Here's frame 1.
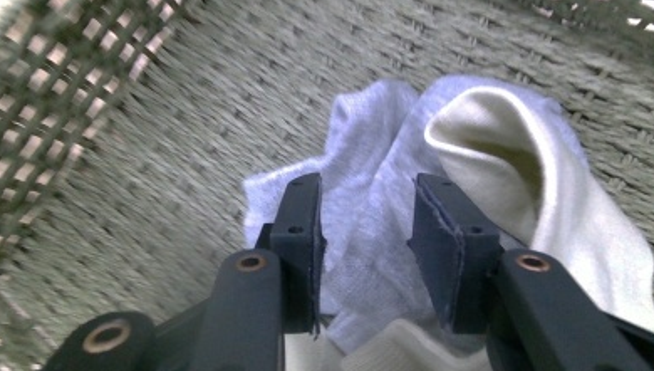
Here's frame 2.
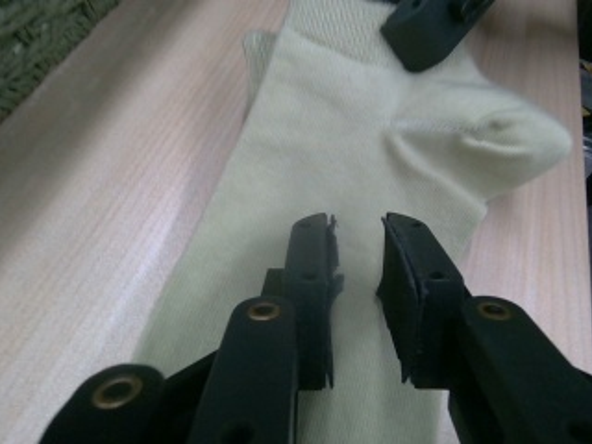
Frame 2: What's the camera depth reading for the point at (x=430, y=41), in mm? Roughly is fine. 107 mm
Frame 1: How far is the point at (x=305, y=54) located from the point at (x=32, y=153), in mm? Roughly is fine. 129 mm
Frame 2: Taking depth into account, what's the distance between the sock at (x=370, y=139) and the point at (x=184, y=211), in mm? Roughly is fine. 64 mm
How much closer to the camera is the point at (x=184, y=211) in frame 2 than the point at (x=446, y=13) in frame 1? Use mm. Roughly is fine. 41 mm
